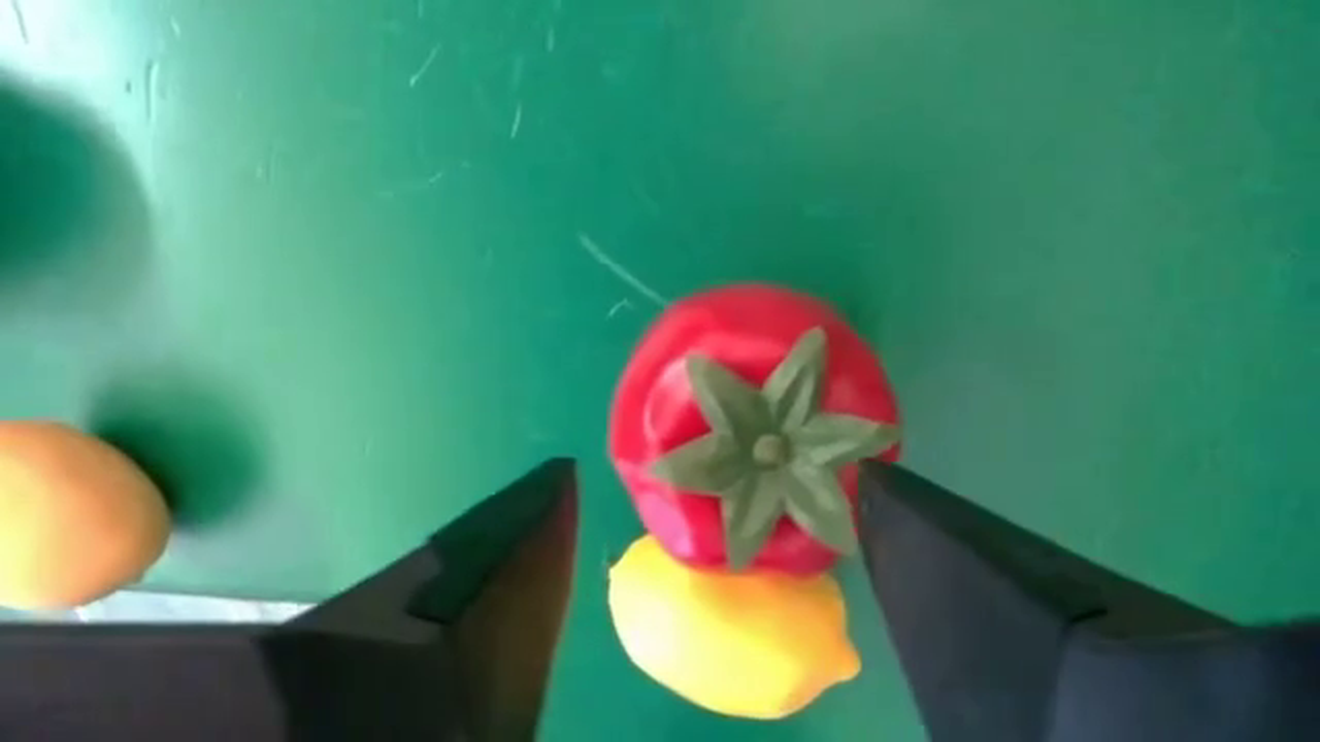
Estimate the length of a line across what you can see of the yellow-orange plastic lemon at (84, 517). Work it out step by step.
True span ≈ 5.6 cm
Edges: (84, 433), (84, 602)
Apparent span = 602 - 433 = 169 px
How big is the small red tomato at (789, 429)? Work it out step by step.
True span ≈ 5.6 cm
Edges: (612, 416), (895, 438)
Apparent span = √((895 - 612)² + (438 - 416)²) = 284 px
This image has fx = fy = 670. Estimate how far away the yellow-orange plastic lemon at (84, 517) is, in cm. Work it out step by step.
Distance from the camera = focal length × true span / apparent span = 670 × 5.6 / 169 = 22.2 cm
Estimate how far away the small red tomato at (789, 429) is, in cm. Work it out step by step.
Distance from the camera = focal length × true span / apparent span = 670 × 5.6 / 284 = 13.2 cm
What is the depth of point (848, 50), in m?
0.156
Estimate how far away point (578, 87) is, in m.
0.171
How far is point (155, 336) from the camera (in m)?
0.225
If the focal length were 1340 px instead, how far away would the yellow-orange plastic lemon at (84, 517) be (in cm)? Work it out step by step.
Distance from the camera = focal length × true span / apparent span = 1340 × 5.6 / 169 = 44.4 cm
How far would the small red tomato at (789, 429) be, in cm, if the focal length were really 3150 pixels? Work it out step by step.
Distance from the camera = focal length × true span / apparent span = 3150 × 5.6 / 284 = 62.1 cm
